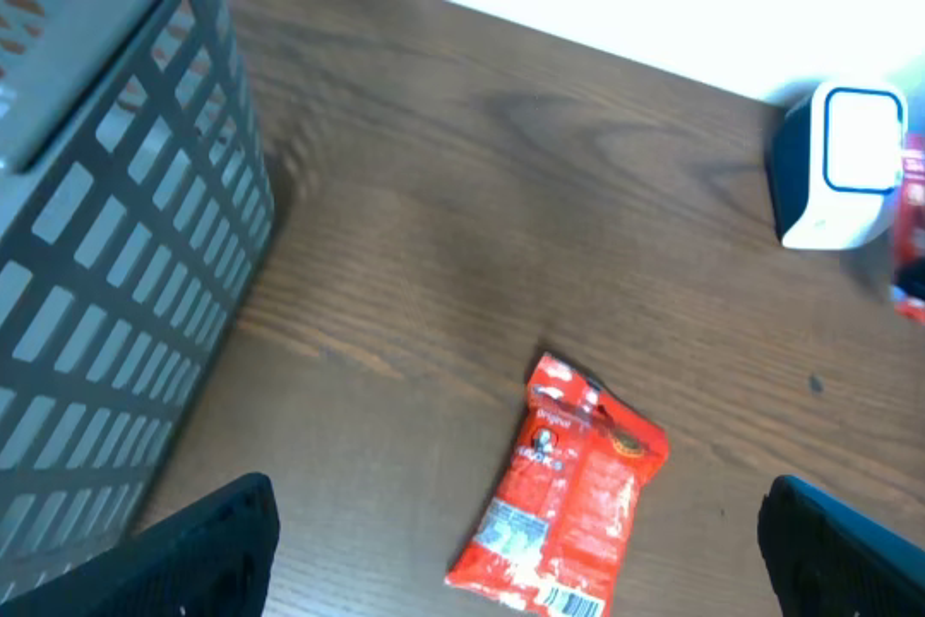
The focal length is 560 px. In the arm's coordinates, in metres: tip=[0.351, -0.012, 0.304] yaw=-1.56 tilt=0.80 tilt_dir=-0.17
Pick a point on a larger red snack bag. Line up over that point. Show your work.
Larger red snack bag: at (542, 556)
Where the gripper would land: (430, 500)
Gap right in the picture ≈ 0.072 m
Gap up in the picture ≈ -0.035 m
Picture right, in the arm's axes = (cos(yaw), sin(yaw)) = (cos(-1.56), sin(-1.56)) = (0.011, -1.000)
Picture up, in the arm's axes = (-sin(yaw), cos(yaw)) = (1.000, 0.011)
Move = gap right × picture right + gap up × picture up = 0.072 × (0.011, -1.000) + (-0.035) × (1.000, 0.011) = (-0.034, -0.072) m
Target = tip + move = (0.351, -0.012) + (-0.034, -0.072) = (0.317, -0.084) m
Distance to move = √((-0.034)² + (-0.072)²) = 0.080 m
Lined up already (within 0.02 m)? 0.080 ≥ 0.02, so no
